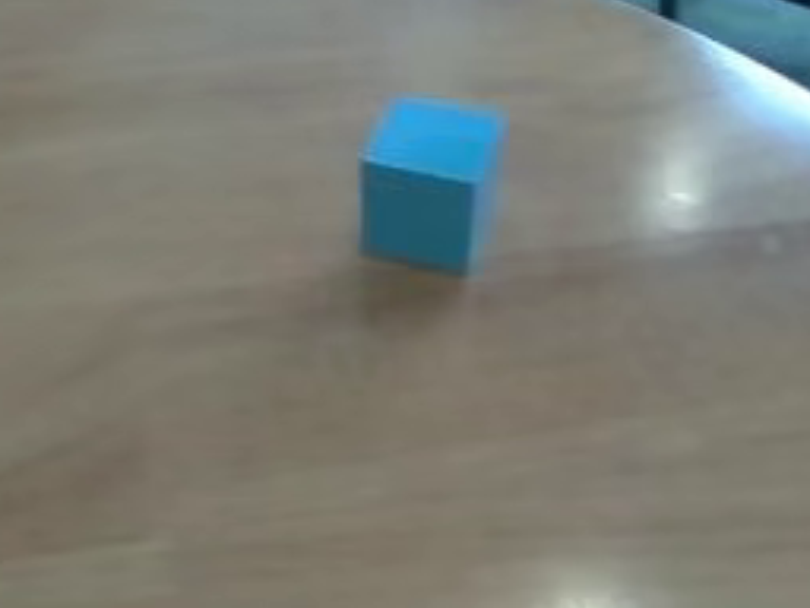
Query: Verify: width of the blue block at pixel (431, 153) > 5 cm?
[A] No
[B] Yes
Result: [A]
